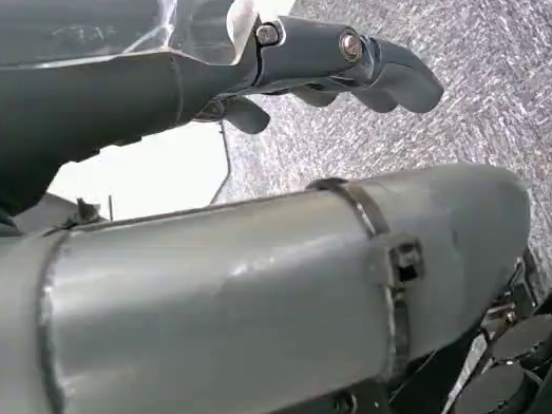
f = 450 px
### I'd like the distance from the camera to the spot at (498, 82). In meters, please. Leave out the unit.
0.74

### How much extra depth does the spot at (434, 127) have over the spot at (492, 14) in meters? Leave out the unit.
0.12

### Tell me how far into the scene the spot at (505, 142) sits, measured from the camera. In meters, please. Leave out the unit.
0.72

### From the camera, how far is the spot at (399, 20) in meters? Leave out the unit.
0.98

